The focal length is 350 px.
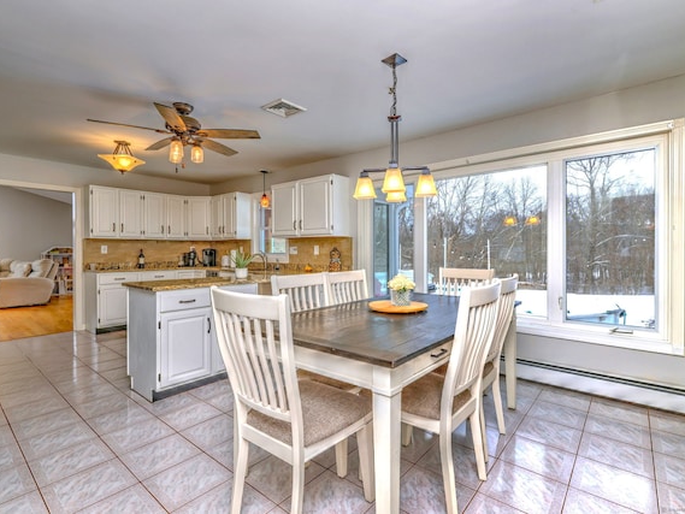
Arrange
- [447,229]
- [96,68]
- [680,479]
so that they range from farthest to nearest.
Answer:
[447,229], [96,68], [680,479]

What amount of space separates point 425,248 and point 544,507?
2.59m

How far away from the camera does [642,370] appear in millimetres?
2635

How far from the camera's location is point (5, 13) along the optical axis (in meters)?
1.80

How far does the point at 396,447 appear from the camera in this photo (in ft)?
4.20

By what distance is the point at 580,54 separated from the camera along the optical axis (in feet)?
7.29

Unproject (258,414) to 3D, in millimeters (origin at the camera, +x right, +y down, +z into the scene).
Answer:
(-362, 676, 1516)

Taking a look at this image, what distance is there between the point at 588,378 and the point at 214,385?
3066 mm

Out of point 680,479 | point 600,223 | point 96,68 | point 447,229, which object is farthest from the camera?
point 447,229

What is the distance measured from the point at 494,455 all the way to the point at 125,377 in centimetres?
305

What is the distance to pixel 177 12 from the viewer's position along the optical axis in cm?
180

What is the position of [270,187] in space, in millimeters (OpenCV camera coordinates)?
(-1130, -1092, 5525)

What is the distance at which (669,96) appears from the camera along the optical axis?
2526 mm

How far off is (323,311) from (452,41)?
1.76m

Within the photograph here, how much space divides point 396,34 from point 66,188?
5.10 m

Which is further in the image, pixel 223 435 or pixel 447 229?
pixel 447 229

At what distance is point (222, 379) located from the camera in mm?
3186

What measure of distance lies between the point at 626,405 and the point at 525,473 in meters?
1.41

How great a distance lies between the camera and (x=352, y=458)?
2.02 metres

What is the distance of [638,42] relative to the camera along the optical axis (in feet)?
6.89

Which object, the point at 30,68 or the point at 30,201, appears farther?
the point at 30,201

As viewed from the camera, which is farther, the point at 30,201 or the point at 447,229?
the point at 30,201

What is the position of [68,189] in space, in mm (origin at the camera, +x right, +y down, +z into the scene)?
(-3846, -945, 4928)
